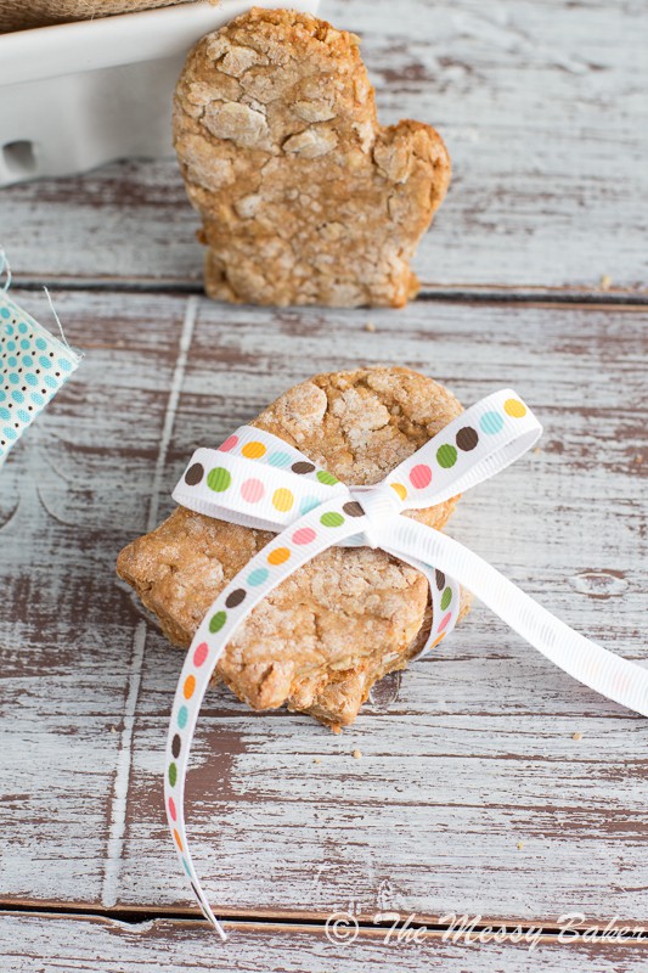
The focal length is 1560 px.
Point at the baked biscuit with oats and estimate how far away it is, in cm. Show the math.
Location: (333, 586)
Endpoints: (241, 698), (401, 370)
Size in the image = √((401 - 241)² + (698 - 370)²) = 365 px
Actual size ≈ 7.0 cm
Depth = focal length × actual size / size in the image = 1560 × 7.0 / 365 = 29.9 cm
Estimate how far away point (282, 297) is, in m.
0.35
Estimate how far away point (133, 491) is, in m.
0.34
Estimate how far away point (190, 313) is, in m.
0.35
